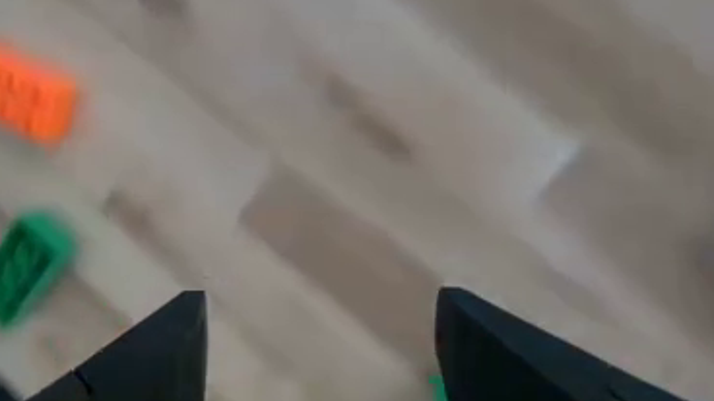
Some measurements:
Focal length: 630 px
To align with the gripper, the orange block @ 6,86 must be shifted in the image frame to the right.
With respect to the green block @ 28,264, the fingertips show up on the right side of the frame.
Looking at the image, the orange block @ 6,86 is positioned relative to the green block @ 28,264 in this vertical direction: up.
